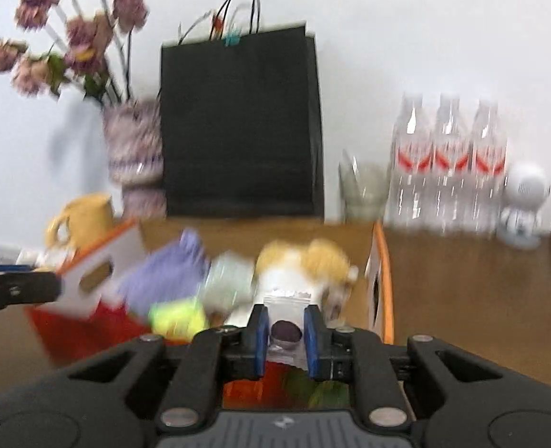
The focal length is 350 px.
**distance from camera to the point at (146, 396)? Use inches.**
~2.7 inches

**distance from camera to the point at (384, 357)? Use inches.**
~3.2 inches

**distance from camera to the point at (1, 106)? Use inches.**
~32.3 inches

**distance from camera to the point at (147, 255)? Use inches.**
~19.5 inches

**distance from camera to the point at (305, 190)? Use inches.**
~20.2 inches

**distance from camera to the point at (405, 106)? Use inches.**
~20.3 inches

**Please report the distance between the lens and the point at (74, 280). Use inches.**
~13.7 inches

**Distance from the point at (1, 106) to the point at (74, 280)? Use inches.**
~35.4 inches

